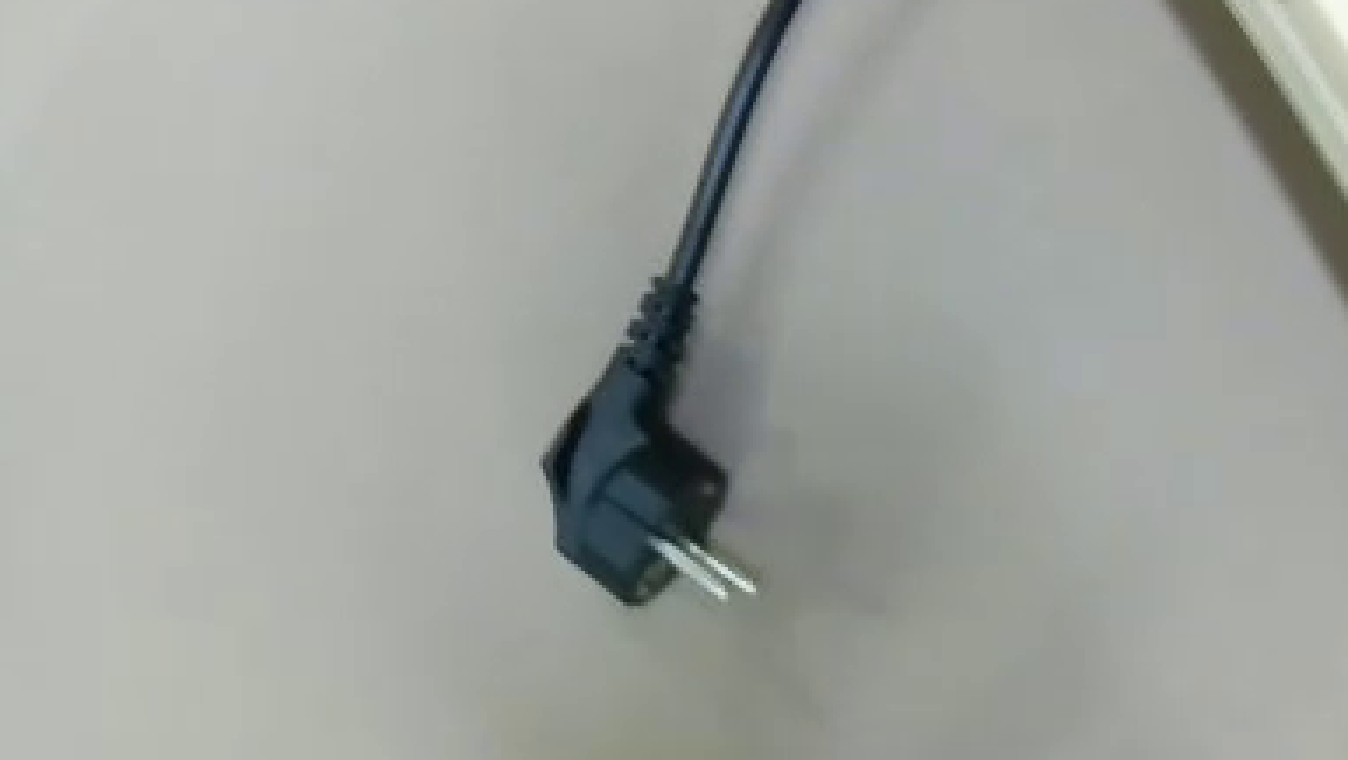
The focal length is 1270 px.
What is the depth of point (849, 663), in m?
0.295
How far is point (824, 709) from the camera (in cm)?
29.5
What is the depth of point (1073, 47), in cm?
29.2
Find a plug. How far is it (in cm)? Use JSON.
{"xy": [638, 495], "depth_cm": 26.5}
